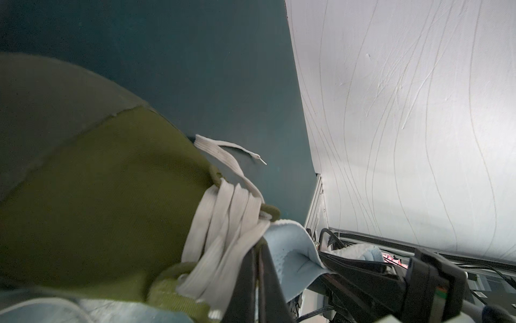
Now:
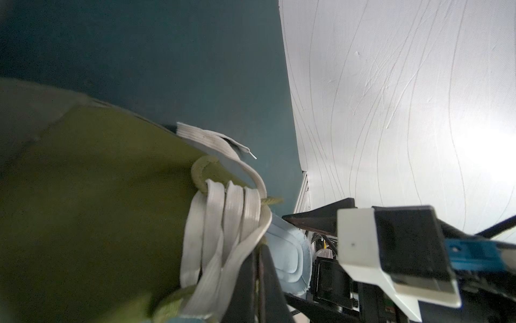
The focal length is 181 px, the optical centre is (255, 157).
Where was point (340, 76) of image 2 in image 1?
[351, 78]
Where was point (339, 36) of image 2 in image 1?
[349, 40]
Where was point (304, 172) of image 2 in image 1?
[318, 174]
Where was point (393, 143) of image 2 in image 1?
[410, 144]
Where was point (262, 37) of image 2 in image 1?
[271, 49]
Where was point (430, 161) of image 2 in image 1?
[452, 161]
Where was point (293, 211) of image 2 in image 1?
[306, 213]
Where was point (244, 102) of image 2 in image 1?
[254, 112]
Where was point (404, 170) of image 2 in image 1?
[423, 171]
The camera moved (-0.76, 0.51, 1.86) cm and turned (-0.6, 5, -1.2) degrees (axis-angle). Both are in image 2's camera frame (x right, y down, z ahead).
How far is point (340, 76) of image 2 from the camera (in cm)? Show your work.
Match in image 1: (351, 78)
Lens distortion: small, but non-square pixels can throw off triangulation
Depth ≈ 45.3 cm
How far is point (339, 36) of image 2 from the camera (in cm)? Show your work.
Match in image 1: (349, 40)
Lens distortion: small, but non-square pixels can throw off triangulation
Depth ≈ 41.4 cm
